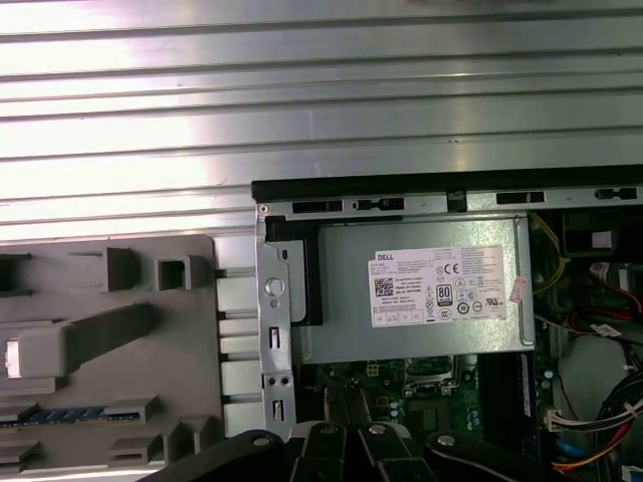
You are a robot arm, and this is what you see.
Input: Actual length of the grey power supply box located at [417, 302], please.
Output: About 109 millimetres.
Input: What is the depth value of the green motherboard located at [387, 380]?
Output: I'd estimate 359 millimetres.
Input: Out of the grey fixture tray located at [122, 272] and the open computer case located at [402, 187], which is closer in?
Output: The open computer case is closer to the camera.
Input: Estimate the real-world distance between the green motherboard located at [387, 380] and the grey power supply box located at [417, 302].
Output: They're about 163 millimetres apart.
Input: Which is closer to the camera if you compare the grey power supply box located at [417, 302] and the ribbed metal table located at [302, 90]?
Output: The closer one is the grey power supply box.
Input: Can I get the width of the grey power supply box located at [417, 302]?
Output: Looks like 74 millimetres.
